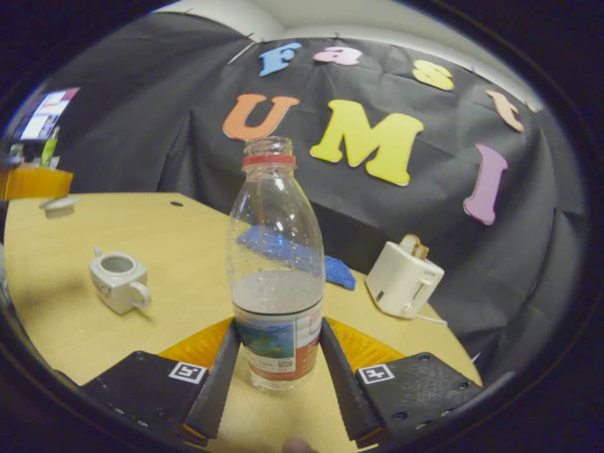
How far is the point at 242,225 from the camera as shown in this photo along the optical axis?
10.2 centimetres

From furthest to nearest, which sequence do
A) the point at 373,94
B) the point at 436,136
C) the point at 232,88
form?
1. the point at 232,88
2. the point at 373,94
3. the point at 436,136

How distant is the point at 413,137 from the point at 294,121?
47.0 cm

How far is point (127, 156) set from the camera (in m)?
0.63

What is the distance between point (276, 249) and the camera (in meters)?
0.10

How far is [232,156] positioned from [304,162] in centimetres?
32.8

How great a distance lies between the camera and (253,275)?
0.321ft

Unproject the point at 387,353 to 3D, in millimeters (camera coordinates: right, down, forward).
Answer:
(47, 73, 78)

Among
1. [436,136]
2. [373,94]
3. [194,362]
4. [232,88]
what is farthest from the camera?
[232,88]

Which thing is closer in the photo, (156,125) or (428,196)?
(428,196)

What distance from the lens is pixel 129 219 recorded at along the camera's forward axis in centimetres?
40.6

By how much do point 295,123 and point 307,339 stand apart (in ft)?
2.71

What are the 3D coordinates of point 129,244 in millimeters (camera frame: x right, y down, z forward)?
(-348, 39, 298)

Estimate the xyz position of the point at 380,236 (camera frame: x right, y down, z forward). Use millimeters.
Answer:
(251, 36, 605)

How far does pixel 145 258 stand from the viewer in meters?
0.28

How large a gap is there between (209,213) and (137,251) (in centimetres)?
47.8

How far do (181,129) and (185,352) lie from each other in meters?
1.25

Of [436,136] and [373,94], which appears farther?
[373,94]

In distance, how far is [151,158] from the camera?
0.79 m

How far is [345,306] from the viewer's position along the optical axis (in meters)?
0.40

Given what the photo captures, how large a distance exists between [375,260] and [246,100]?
1.01m

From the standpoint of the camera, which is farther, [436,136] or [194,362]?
[436,136]

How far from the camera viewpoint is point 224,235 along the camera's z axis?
0.57 metres
